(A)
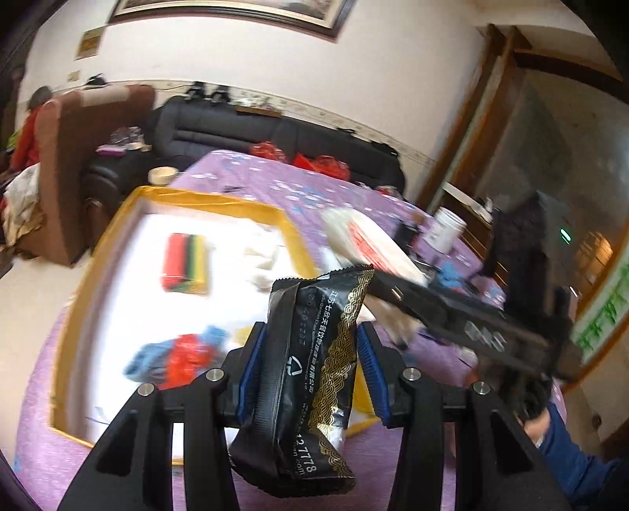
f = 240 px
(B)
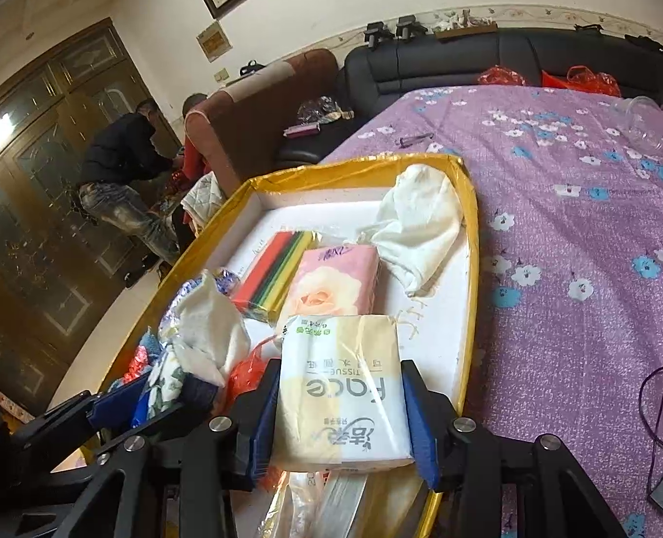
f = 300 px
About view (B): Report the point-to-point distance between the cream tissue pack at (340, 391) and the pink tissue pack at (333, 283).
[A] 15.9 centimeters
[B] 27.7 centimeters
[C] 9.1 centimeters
[C] 9.1 centimeters

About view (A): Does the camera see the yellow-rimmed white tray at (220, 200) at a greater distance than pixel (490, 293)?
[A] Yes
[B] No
[B] No

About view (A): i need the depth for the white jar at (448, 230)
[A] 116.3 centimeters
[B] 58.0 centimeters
[B] 58.0 centimeters

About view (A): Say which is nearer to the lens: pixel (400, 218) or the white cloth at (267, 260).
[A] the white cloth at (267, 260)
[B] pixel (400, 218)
[A] the white cloth at (267, 260)

